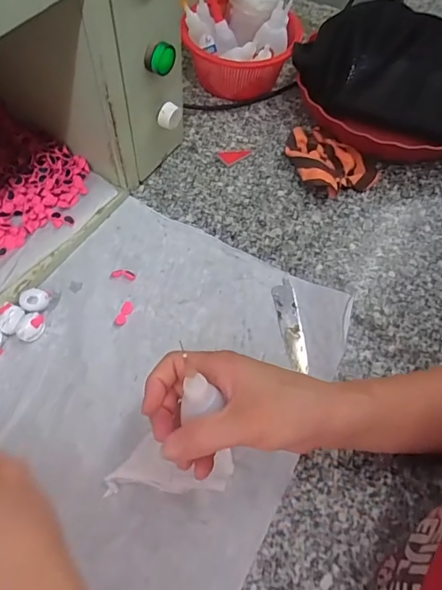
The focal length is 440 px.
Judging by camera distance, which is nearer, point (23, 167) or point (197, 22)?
point (23, 167)

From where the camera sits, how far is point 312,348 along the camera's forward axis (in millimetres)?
413

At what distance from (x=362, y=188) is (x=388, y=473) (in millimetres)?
297

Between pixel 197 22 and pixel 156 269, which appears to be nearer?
pixel 156 269

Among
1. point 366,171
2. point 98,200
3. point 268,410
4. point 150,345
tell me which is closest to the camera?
point 268,410

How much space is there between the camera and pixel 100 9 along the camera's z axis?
299mm

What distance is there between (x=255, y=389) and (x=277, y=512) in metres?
0.13

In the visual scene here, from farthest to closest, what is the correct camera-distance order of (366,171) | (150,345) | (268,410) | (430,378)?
(366,171), (150,345), (430,378), (268,410)

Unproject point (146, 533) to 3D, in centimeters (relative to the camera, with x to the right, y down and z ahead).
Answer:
(-5.5, 17.3, 34.3)

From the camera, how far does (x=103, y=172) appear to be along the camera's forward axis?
1.530 ft

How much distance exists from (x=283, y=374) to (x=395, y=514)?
0.537 ft

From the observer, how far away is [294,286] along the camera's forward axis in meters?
0.44

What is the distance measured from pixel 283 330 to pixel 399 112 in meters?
0.32

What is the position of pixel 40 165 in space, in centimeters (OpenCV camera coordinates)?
(-18.9, -13.9, 44.6)

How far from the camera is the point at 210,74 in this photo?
524 mm

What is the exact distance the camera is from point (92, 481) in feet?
1.15

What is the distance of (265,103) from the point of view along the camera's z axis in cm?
56.6

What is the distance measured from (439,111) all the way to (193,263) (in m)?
0.36

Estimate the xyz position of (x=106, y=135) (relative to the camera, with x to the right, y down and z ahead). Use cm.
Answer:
(-11.0, -15.6, 40.7)

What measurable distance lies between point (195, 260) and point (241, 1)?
32.7 cm

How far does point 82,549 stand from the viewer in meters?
0.34

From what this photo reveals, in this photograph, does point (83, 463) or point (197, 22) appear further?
point (197, 22)

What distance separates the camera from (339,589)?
0.34m
